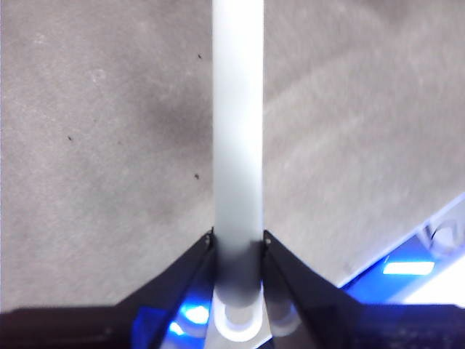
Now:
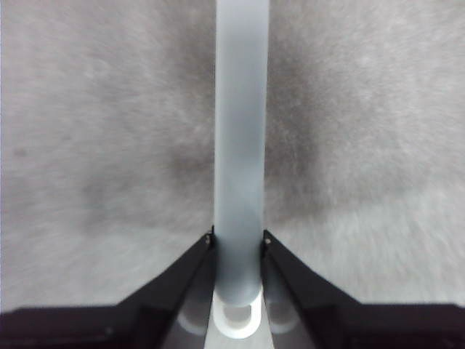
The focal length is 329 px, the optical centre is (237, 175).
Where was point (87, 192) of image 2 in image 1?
[120, 145]
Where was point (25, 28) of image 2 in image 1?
[42, 68]
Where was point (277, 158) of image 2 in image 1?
hidden
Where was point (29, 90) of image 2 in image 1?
[60, 102]
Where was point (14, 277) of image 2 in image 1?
[95, 208]
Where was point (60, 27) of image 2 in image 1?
[64, 60]
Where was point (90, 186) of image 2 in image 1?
[120, 141]
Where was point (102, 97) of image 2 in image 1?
[106, 90]
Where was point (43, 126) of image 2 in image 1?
[78, 118]
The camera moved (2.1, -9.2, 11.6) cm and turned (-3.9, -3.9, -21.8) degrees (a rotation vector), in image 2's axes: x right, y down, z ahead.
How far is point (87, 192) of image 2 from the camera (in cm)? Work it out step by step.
Same point in image 1: (120, 145)
Lens distortion: small
Corrected for the turn = (120, 145) rotated by (3.9, 3.9, 21.8) degrees = (166, 87)
Shift in y = 87 - 192 = -105 px
Pixels from centre = 87 - 175 = -88 px
Depth = (focal length * move down - pixels from centre * move ahead) / shift = (329 * (-9.2) - (-88) * 11.6) / (-105) = (-3026.8 - (-1020.8)) / (-105) = -2006 / (-105) = 19.1 cm
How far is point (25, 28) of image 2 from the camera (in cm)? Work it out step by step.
Same point in image 1: (42, 68)
Lens distortion: small
Corrected for the turn = (42, 68) rotated by (3.9, 3.9, 21.8) degrees = (122, -14)
Shift in x = 122 - 25 = 97 px
Pixels from centre = 122 - 237 = -115 px
Depth = (focal length * move right - pixels from centre * move ahead) / shift = (329 * 2.1 - (-115) * 11.6) / 97 = (690.9 - (-1334)) / 97 = 2024.9 / 97 = 20.9 cm
